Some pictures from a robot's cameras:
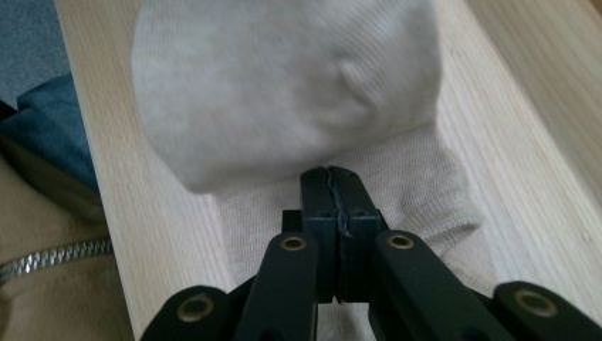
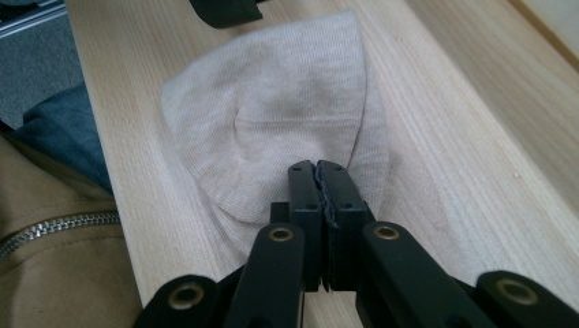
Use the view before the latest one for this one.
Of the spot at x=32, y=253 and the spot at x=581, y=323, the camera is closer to the spot at x=581, y=323.
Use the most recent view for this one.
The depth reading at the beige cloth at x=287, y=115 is 0.100 metres.
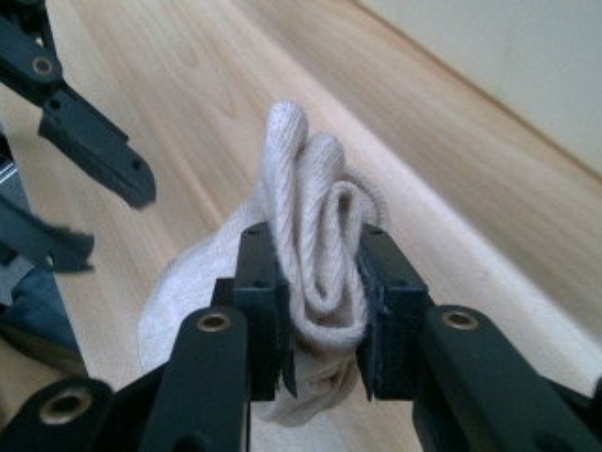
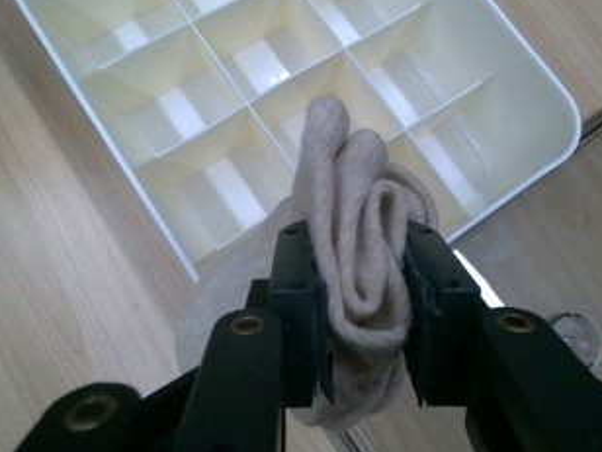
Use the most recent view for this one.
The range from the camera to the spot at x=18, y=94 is 0.274 metres.
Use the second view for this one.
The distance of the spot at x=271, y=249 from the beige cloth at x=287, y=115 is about 0.055 metres.
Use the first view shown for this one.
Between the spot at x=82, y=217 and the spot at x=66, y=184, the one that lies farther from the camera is the spot at x=66, y=184.
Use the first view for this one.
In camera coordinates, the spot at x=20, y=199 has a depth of 0.145 metres.
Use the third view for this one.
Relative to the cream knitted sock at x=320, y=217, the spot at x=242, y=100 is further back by 0.125 metres.
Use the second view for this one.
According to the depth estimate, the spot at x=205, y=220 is 0.126 metres from the camera.
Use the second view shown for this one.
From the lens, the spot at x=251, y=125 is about 0.101 metres away.
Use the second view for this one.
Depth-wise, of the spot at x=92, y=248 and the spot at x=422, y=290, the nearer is the spot at x=422, y=290.
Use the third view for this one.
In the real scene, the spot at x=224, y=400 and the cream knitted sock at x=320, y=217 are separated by 0.049 metres, point to point.
